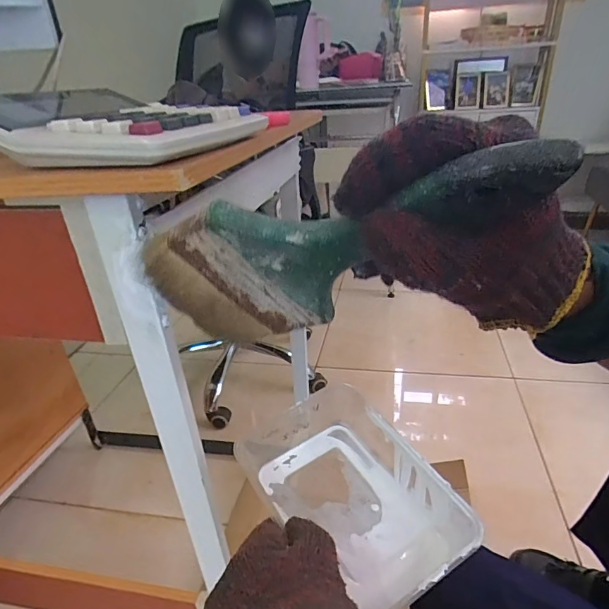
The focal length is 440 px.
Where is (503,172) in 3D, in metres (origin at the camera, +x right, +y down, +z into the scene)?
(0.070, -0.045, 0.155)

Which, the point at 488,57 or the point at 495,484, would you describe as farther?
the point at 488,57

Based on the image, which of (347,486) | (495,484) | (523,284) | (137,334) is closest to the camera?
(523,284)

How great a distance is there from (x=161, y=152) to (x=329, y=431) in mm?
274

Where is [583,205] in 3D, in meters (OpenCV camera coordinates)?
(1.442, -0.502, 2.268)

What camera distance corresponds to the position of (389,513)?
339mm

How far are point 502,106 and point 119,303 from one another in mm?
2622

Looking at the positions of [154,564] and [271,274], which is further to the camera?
[154,564]

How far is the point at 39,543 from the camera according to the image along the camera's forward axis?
0.874 metres

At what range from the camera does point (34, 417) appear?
945 mm

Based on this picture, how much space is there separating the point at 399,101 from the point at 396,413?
1.155 meters

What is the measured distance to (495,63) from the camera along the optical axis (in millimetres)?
2206

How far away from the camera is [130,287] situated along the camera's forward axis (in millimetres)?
305

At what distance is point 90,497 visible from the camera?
97.9 cm

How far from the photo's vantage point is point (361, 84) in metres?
1.594

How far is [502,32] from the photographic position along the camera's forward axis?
6.650ft

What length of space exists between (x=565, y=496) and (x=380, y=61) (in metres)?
1.823

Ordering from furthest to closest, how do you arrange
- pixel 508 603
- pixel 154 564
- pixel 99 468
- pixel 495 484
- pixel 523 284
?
1. pixel 99 468
2. pixel 495 484
3. pixel 154 564
4. pixel 508 603
5. pixel 523 284

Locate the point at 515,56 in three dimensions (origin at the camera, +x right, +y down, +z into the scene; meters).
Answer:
(0.998, -1.162, 2.146)

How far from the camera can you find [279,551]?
241 millimetres

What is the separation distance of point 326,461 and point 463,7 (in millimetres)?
2218

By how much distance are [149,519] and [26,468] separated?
0.282 metres

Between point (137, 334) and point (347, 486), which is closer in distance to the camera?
point (137, 334)
